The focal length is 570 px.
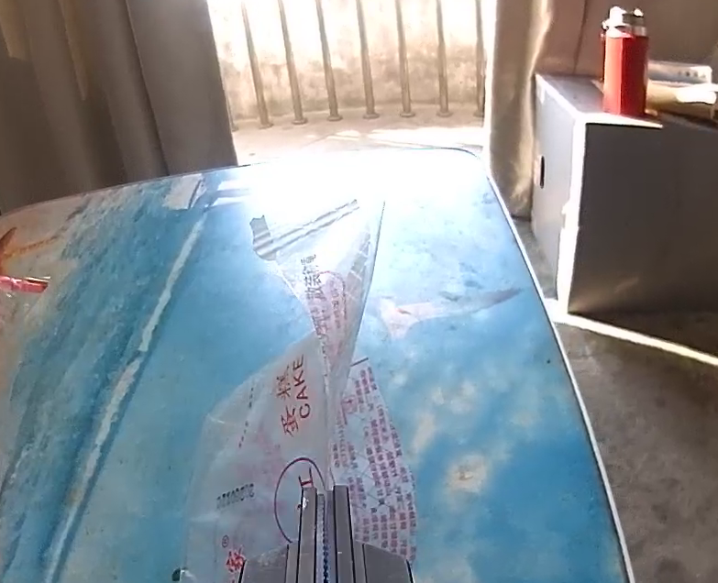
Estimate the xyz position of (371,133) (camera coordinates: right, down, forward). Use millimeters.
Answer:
(51, -596, 2060)

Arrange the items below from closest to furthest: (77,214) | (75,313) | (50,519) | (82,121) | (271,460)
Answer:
(271,460) → (50,519) → (75,313) → (77,214) → (82,121)

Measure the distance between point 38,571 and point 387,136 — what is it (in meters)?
1.96

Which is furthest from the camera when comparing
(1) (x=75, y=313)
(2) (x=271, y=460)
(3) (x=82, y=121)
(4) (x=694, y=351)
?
(3) (x=82, y=121)

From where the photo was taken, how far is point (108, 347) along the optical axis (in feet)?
1.15

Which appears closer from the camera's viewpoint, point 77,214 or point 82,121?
point 77,214

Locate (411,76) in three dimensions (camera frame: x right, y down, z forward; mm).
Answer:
(212, -864, 2134)

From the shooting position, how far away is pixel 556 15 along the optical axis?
3.386 feet

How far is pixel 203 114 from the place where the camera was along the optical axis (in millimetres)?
1105

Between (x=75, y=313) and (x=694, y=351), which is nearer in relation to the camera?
(x=75, y=313)

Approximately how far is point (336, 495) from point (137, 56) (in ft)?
3.84

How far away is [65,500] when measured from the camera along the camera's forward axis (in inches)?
9.74

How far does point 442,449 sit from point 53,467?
0.688 feet

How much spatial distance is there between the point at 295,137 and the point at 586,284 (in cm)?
140.8

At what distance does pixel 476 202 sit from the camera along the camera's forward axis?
1.531 ft

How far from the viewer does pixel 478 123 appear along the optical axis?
209.4 centimetres

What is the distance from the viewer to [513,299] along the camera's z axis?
1.145 ft

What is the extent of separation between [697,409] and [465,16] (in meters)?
1.69

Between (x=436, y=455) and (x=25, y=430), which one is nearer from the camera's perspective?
(x=436, y=455)

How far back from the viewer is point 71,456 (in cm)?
27.2

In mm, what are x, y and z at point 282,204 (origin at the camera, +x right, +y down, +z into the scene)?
(-67, -78, 497)

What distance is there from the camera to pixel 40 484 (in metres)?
0.26

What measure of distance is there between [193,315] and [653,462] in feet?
2.38
